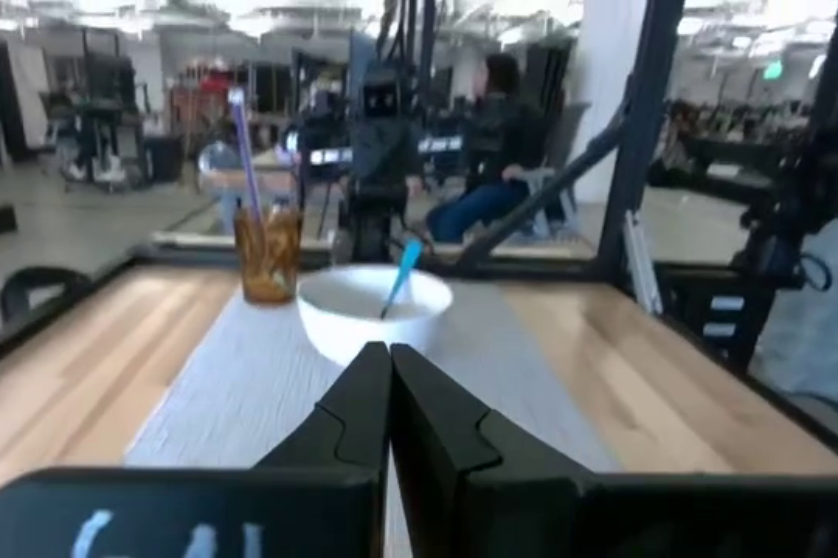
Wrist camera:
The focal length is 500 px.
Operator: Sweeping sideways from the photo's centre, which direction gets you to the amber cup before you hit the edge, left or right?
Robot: Left
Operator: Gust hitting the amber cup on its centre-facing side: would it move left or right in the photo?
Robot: Left
